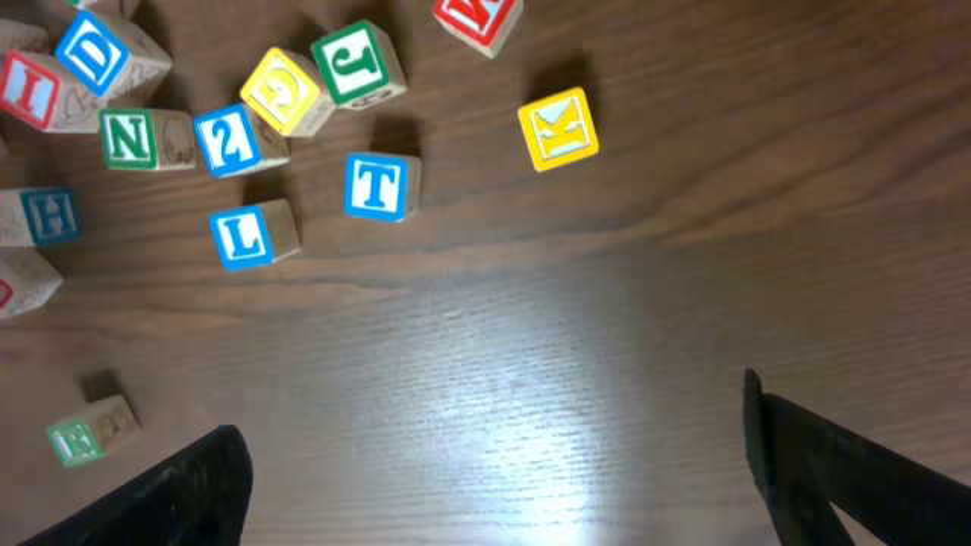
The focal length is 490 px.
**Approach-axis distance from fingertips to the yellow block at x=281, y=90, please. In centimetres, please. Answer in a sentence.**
Looking down the gripper's axis, the fingertips are behind the yellow block at x=281, y=90 by 17.5 centimetres.

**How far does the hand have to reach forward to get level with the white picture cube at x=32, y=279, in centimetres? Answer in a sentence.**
For the fingertips to be even with the white picture cube at x=32, y=279, the arm must advance 18.8 centimetres.

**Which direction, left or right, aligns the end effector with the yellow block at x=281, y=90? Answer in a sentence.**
For alignment with the yellow block at x=281, y=90, the direction of travel is left.

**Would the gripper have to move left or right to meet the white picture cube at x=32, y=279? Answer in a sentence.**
Relative to my fingers, the white picture cube at x=32, y=279 is on my left.

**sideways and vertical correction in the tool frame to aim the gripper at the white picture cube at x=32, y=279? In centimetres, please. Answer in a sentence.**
To center the white picture cube at x=32, y=279 on the tool axis, the gripper moves 26.9 centimetres to the left and 5.4 centimetres down.

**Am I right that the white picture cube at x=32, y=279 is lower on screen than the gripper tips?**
No.

